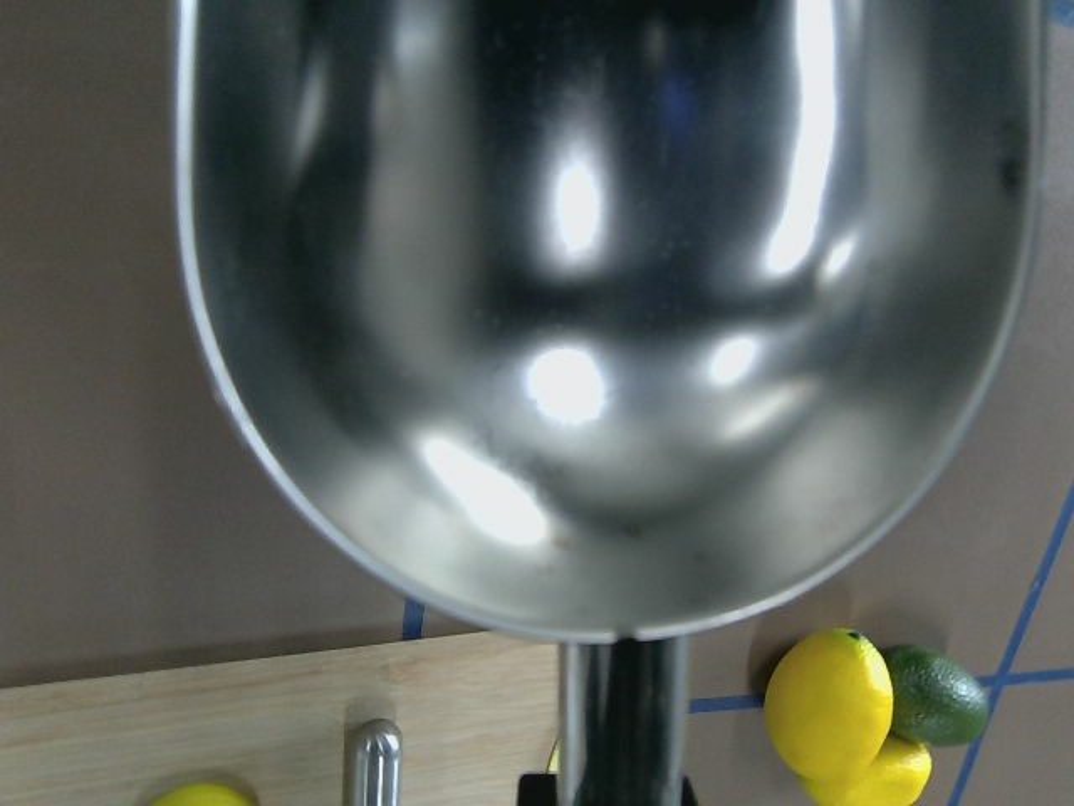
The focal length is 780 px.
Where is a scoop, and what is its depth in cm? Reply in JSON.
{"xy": [606, 309], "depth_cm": 12.5}
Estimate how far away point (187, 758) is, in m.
0.368
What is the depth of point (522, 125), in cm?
12.3
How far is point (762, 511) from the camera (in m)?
0.104
